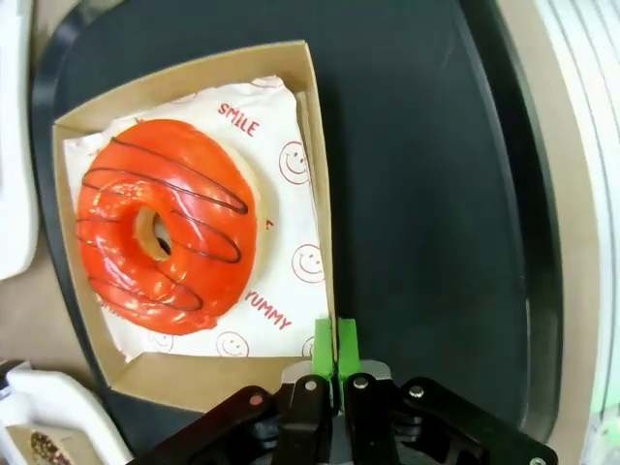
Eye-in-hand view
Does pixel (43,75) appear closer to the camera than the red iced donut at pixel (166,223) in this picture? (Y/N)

N.

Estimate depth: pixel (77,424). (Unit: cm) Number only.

21

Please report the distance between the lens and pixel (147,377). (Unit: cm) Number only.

16

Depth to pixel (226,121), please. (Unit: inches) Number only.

6

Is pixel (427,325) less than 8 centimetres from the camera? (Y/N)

N.

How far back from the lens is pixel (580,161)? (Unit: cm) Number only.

12

